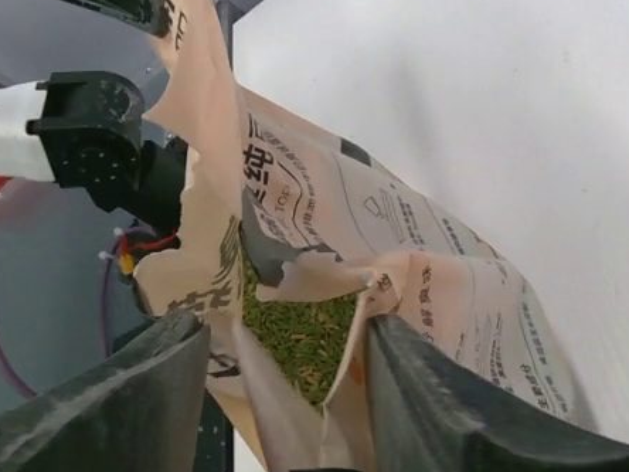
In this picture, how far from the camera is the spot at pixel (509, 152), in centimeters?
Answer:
36.5 cm
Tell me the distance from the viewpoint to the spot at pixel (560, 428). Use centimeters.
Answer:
8.0 cm
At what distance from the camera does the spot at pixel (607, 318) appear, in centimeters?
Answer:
28.7 cm
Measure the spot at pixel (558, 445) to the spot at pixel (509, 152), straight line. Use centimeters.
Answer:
31.7 cm
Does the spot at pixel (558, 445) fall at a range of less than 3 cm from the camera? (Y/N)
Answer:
N
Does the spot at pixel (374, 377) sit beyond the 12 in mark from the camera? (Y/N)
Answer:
N
